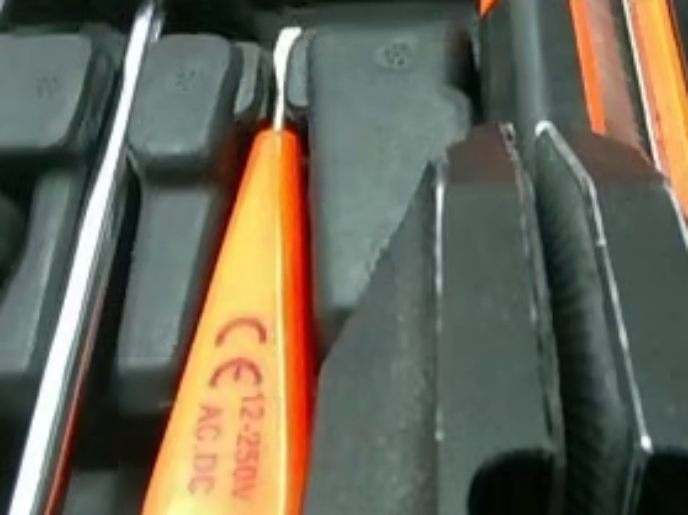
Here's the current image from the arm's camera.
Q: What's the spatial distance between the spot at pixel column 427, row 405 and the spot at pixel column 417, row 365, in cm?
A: Approx. 0.3 cm
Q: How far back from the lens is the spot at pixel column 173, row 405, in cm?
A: Approx. 11.2 cm
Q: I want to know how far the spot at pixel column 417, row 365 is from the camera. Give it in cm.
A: Approx. 6.5 cm
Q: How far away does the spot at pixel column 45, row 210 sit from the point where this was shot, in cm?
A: Approx. 12.4 cm
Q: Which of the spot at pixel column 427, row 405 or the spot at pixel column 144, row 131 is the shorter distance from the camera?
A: The spot at pixel column 427, row 405
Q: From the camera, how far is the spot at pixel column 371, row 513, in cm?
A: Approx. 5.8 cm
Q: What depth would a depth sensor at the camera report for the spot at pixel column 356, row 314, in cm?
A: Approx. 7.1 cm
